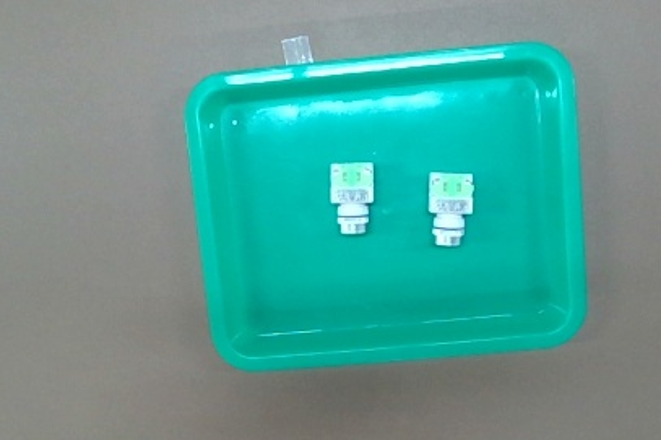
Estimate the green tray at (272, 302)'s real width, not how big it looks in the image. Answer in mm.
Around 335 millimeters, I'd say.

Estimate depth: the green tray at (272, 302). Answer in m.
Roughly 0.583 meters.

